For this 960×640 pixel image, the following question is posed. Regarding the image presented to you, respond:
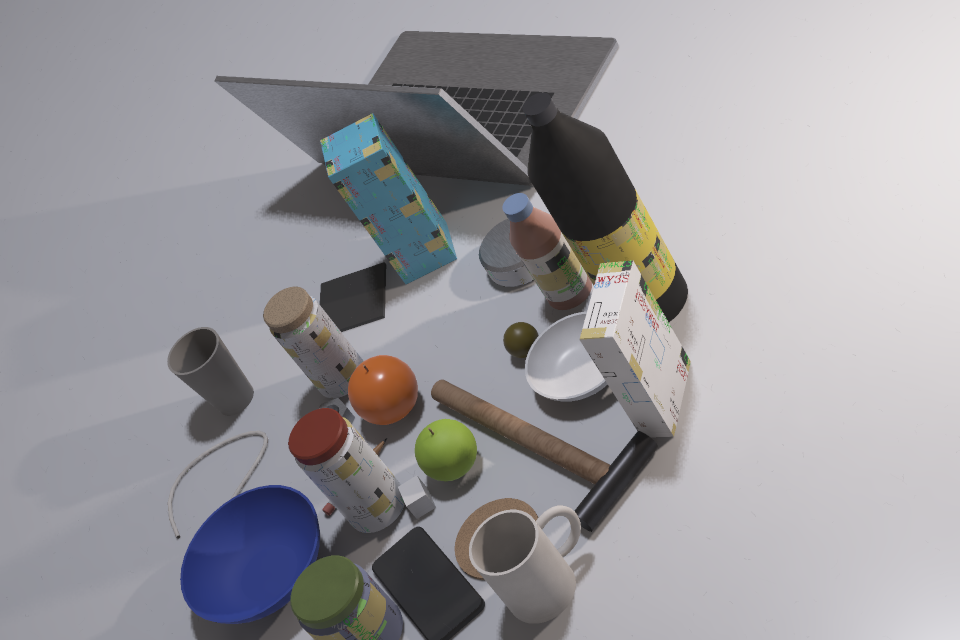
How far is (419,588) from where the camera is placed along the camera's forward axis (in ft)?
5.85

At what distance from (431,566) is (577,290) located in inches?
13.99

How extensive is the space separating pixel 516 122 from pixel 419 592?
0.66 meters

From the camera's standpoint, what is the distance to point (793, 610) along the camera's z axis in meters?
1.59

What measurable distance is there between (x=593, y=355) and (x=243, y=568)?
0.49 m

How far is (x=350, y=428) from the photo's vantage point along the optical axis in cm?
179.4

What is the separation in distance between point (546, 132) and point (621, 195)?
0.360 ft

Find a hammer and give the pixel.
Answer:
[557, 450]

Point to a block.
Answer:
(416, 497)

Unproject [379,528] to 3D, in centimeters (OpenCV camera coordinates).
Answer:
(-10.7, 22.1, 185.5)

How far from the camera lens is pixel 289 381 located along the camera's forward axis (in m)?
2.08

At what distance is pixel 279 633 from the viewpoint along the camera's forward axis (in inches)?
72.31

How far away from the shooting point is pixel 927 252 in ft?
5.84

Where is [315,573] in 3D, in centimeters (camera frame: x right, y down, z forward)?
(-16.3, 25.1, 173.3)

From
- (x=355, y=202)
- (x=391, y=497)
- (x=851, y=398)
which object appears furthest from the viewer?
(x=355, y=202)

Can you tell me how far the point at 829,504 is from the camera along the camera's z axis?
1.64 meters

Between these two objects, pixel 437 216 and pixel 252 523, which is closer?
pixel 252 523

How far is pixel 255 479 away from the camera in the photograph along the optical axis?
199.6 cm

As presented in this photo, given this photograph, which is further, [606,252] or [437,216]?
[437,216]
